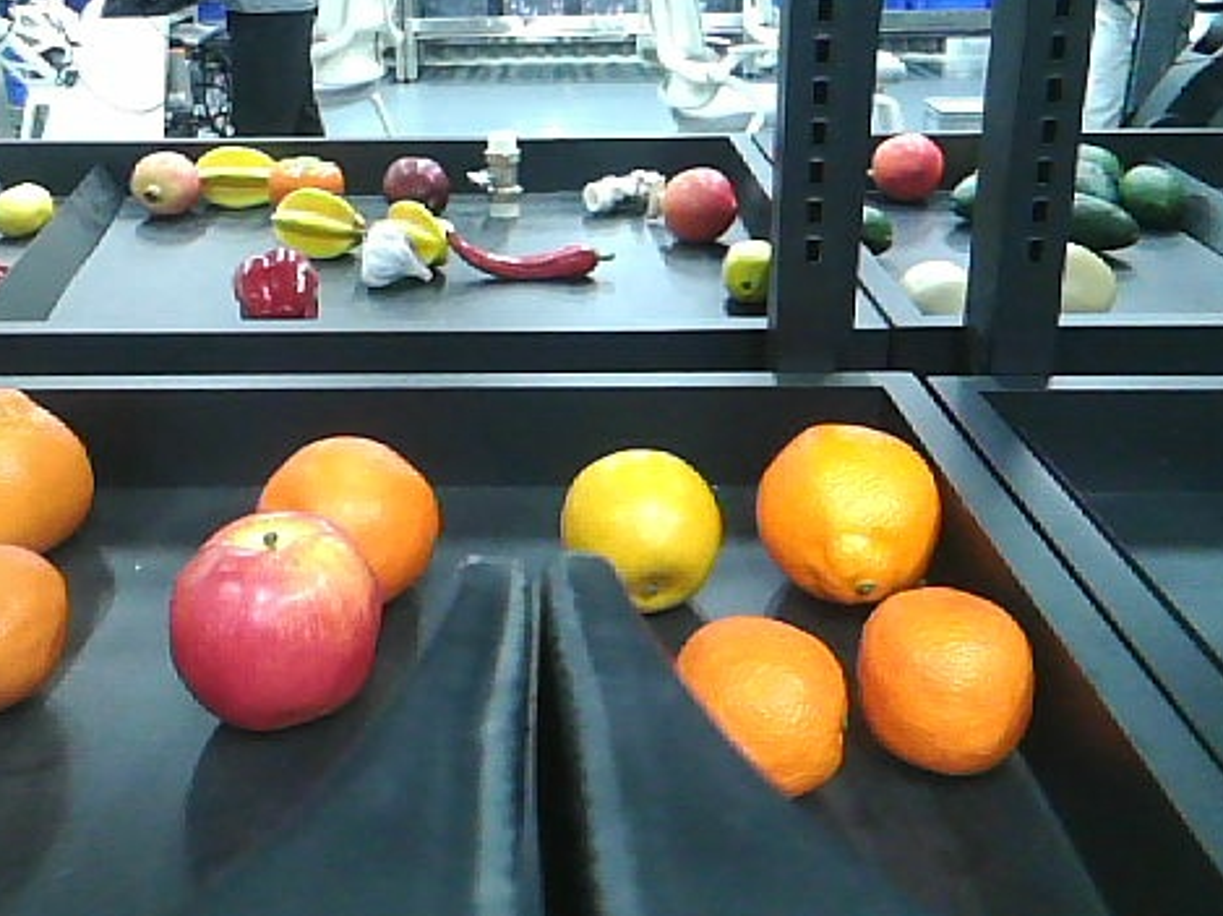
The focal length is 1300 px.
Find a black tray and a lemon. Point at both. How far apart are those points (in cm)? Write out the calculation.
Black tray: at (89, 839), depth ≈ 52.3 cm
Lemon: at (642, 528), depth ≈ 64.8 cm
Offset in the image plane ≈ 25.2 cm
Depth offset = 64.8 - 52.3 = 12.5 cm
Straight-line distance = √(offset in the image plane² + depth offset²) = √(25.2² + 12.5²) = 28.1 cm
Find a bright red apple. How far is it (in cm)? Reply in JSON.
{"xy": [272, 619], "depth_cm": 55.7}
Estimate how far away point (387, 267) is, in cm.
120.6
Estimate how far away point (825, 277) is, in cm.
81.7
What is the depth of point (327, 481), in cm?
66.1
